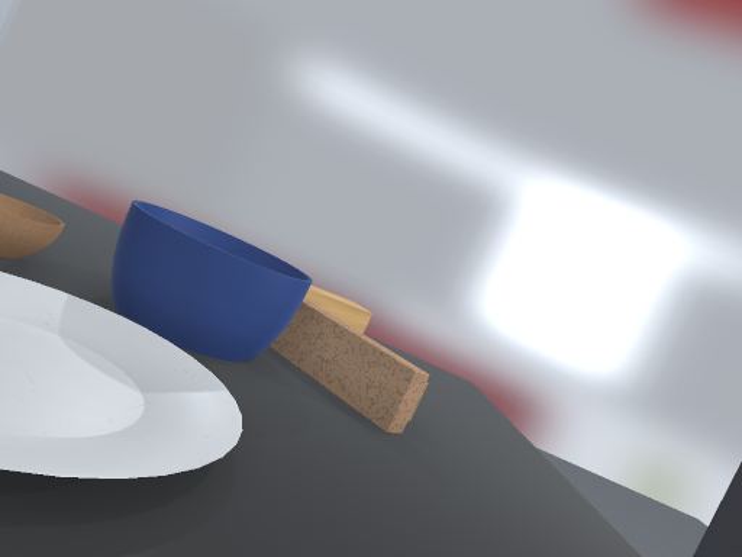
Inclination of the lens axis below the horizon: 3°
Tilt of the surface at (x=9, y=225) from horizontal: 79°
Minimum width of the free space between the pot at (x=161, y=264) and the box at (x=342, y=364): 17 millimetres
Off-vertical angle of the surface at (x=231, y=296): 6°
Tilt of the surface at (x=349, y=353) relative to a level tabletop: 90°
